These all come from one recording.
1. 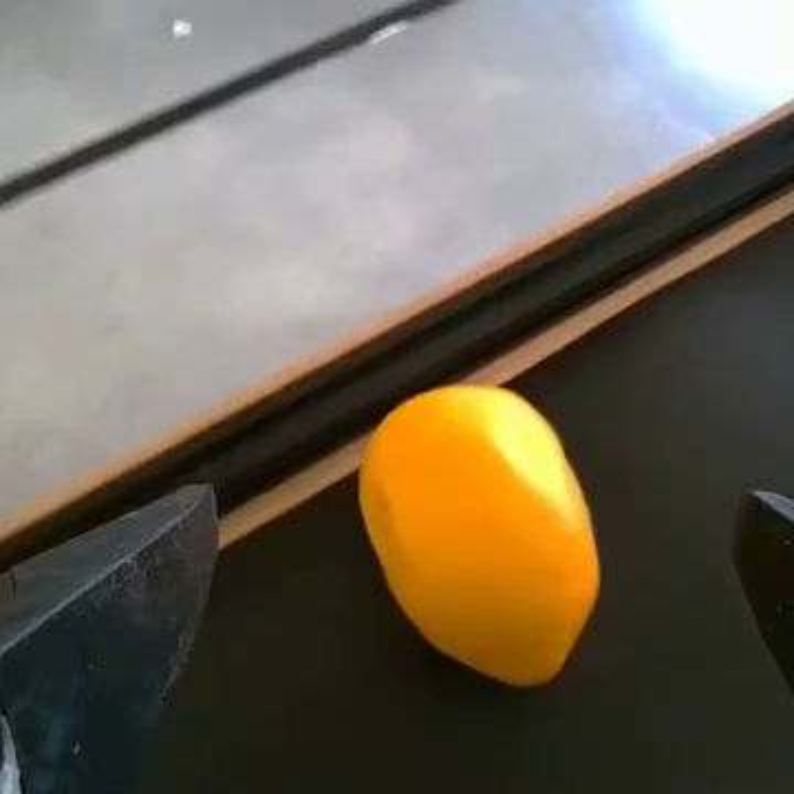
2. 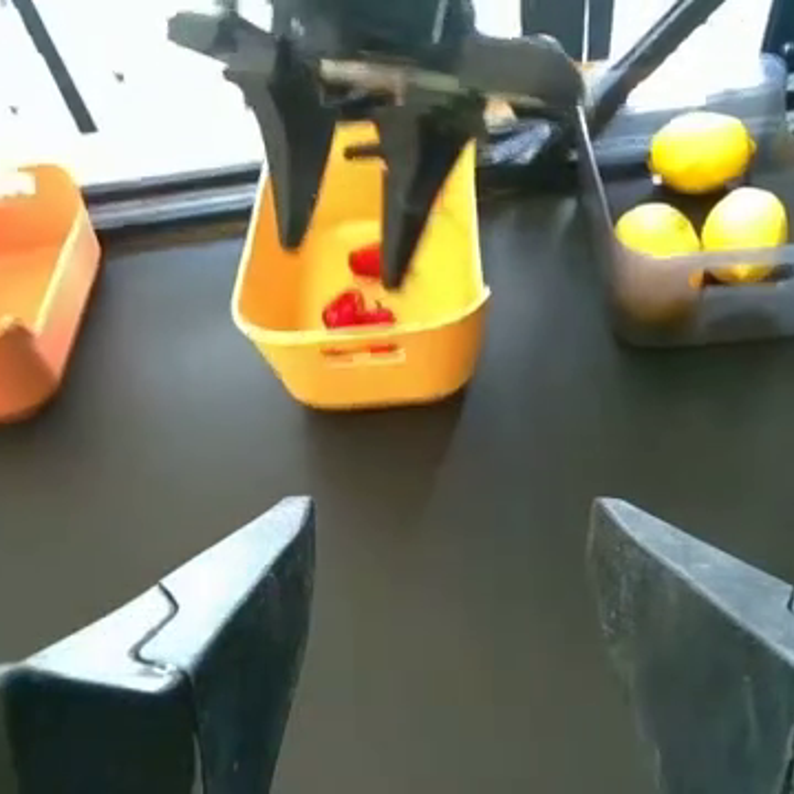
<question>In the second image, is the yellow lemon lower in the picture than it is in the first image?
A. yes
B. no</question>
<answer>B. no</answer>
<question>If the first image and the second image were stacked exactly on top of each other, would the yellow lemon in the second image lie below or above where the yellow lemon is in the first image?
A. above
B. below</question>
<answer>A. above</answer>
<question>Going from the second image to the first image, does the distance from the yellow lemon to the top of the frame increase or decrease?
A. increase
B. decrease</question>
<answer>A. increase</answer>
